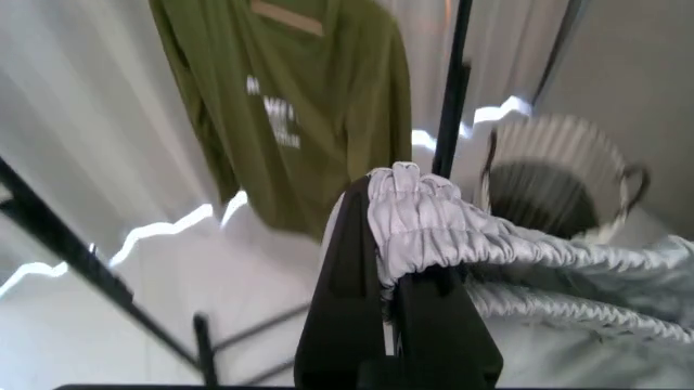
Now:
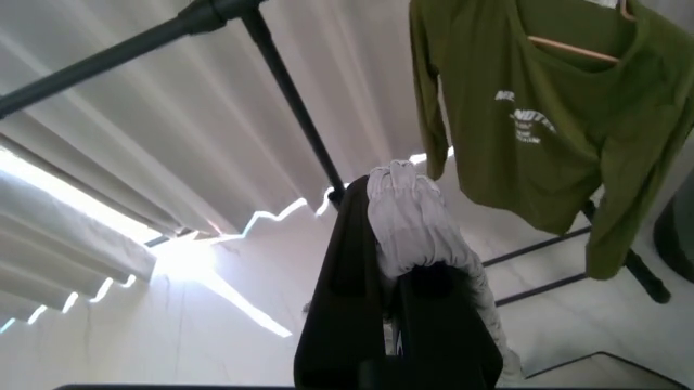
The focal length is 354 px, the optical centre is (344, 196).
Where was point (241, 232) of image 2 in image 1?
out of view
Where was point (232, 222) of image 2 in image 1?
out of view
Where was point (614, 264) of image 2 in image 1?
hidden
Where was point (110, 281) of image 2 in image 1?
out of view
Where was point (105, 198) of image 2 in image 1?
out of view
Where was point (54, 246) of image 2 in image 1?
out of view
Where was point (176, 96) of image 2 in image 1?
out of view
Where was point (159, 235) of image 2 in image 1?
out of view
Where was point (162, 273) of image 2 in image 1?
out of view
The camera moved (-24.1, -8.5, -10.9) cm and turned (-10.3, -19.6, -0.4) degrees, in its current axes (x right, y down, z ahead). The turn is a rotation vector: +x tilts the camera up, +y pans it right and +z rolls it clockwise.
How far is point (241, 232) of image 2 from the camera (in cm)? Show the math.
In image 1: out of view, so can't triangulate
Estimated depth: about 167.0 cm
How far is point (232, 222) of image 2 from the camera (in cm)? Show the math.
In image 1: out of view, so can't triangulate
Estimated depth: about 162.0 cm
